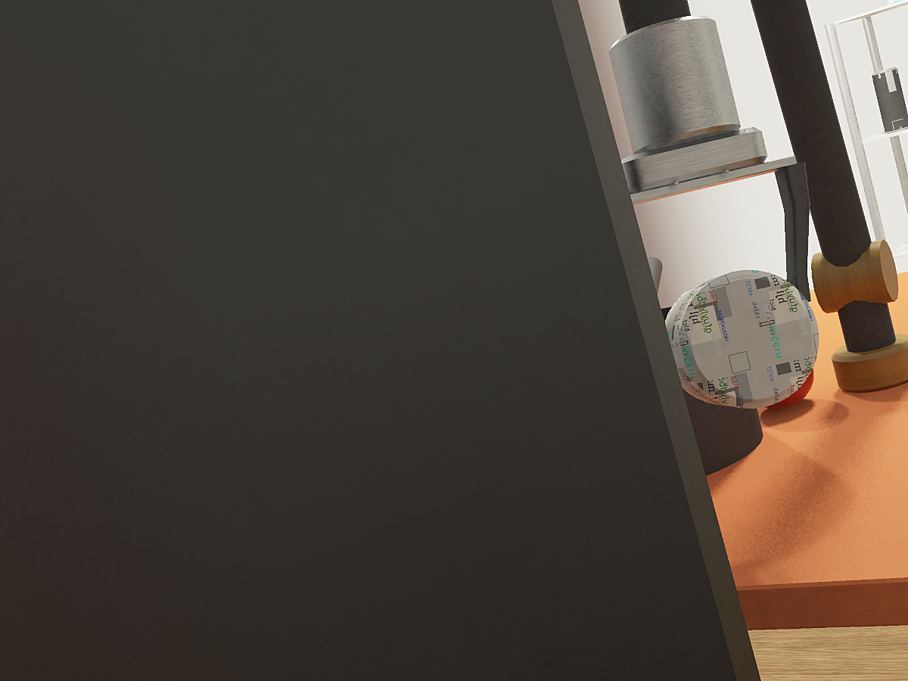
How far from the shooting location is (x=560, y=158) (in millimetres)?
393

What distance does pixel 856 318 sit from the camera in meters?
1.075

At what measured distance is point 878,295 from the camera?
3.473ft

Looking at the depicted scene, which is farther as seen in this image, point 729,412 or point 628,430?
point 729,412

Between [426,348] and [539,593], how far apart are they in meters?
0.101

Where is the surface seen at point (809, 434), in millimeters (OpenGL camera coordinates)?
(300, -79, -1004)

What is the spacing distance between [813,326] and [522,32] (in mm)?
424

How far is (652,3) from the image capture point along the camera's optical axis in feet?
2.551

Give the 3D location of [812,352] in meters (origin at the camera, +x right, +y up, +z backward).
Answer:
(0.225, -0.008, -0.747)

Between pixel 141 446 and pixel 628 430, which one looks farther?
pixel 141 446

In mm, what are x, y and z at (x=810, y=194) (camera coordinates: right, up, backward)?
(317, 130, -1060)

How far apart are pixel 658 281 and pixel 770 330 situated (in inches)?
19.72

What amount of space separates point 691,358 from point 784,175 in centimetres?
14.4

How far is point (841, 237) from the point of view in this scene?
1057mm

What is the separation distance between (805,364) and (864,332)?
0.362 meters

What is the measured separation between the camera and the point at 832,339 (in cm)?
131.6

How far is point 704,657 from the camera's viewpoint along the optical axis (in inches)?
16.42

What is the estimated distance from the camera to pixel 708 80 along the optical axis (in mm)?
764

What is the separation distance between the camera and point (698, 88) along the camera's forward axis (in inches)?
29.97

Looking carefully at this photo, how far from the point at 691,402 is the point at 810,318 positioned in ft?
0.754

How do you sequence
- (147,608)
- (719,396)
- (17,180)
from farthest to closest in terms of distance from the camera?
(719,396), (147,608), (17,180)

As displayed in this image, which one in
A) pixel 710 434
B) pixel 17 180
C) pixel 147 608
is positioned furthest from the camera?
pixel 710 434

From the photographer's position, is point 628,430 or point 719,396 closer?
point 628,430
